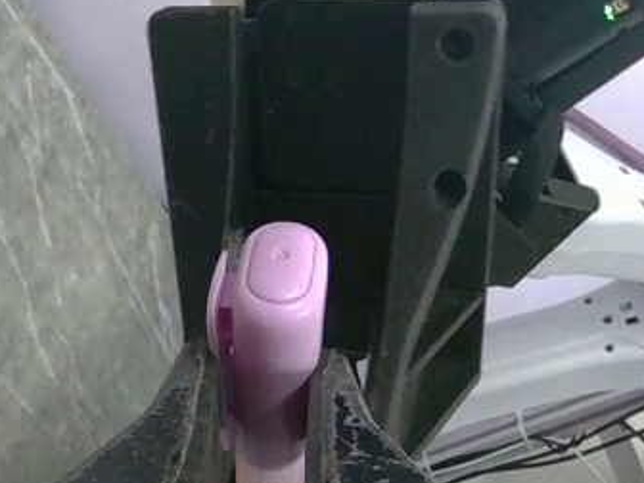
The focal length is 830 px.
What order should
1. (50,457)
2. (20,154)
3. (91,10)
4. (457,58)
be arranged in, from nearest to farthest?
(457,58) < (50,457) < (20,154) < (91,10)

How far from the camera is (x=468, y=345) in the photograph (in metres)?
0.228

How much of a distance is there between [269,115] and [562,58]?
0.118 m

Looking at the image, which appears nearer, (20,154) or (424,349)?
(424,349)

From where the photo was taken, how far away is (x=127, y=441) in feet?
0.324

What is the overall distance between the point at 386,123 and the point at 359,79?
12 mm

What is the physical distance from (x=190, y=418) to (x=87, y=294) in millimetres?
488

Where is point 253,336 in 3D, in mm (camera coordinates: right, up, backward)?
(-10, -14, -124)

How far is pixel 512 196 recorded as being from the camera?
32.4 centimetres

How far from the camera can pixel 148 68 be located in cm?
75.9

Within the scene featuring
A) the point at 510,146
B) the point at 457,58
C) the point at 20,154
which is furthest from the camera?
the point at 20,154

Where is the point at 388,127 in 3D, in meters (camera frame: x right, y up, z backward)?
(0.016, 0.027, -0.201)

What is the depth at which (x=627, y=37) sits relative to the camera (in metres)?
0.276

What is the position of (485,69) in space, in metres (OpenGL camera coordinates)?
(0.036, 0.038, -0.187)

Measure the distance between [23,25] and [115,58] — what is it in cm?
11.1

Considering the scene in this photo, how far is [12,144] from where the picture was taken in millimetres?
568

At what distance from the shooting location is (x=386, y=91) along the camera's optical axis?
0.198 metres

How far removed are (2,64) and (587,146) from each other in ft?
1.397

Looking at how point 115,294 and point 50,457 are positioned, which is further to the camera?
point 115,294

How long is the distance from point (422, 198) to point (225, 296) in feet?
0.231

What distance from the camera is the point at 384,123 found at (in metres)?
0.201

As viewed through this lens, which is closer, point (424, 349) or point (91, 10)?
point (424, 349)

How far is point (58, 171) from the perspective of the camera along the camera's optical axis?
0.609m
